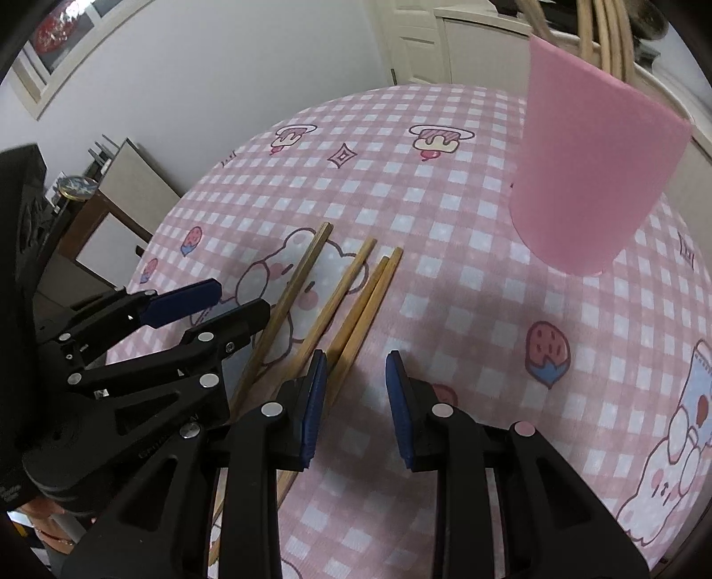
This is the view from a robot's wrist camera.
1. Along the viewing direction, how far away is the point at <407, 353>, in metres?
Its depth is about 0.126 metres.
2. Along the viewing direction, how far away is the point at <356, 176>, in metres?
Its depth is about 0.188 metres.
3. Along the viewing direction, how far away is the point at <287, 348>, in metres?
Its depth is about 0.144 metres.
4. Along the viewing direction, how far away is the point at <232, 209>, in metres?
Its depth is about 0.215 metres.
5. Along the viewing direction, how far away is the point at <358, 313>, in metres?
Its depth is about 0.140 metres.
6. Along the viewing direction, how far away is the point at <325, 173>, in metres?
Its depth is about 0.199 metres.
